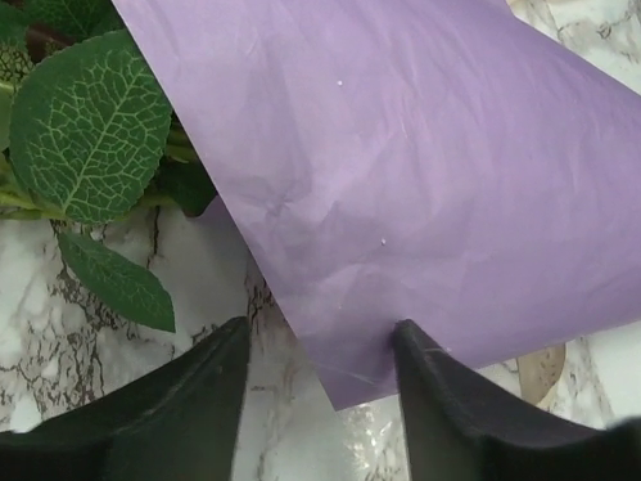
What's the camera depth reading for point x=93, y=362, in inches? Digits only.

7.3

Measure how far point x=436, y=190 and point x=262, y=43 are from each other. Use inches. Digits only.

2.3

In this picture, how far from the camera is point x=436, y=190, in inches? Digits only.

5.4

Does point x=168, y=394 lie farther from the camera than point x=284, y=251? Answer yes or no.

no

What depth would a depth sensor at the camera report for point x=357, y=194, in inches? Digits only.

5.1

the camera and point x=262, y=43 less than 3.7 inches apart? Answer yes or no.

no

